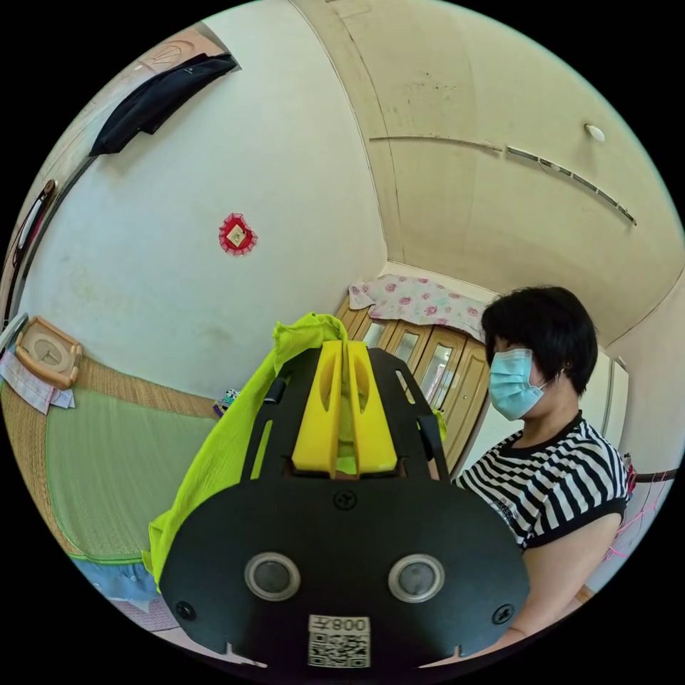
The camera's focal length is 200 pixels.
- The spot at 203,389 is how far from the camera? [metres] A rough figure will do.
= 1.2
- What's the as-the-crow-flies distance from the spot at 185,340 to the spot at 300,232? [metres] A rough figure will do.
= 1.2
- What is the depth value of the spot at 417,218? [metres] A rough figure will do.
= 2.0
- So how far is the spot at 347,268 from the spot at 499,259? [metres] A rough figure will do.
= 1.8
- The spot at 499,259 is less than 1 meter from camera, true? Yes or no?
= No.
- Quick one: depth of the spot at 453,357? [metres] A rough figure will do.
= 1.9
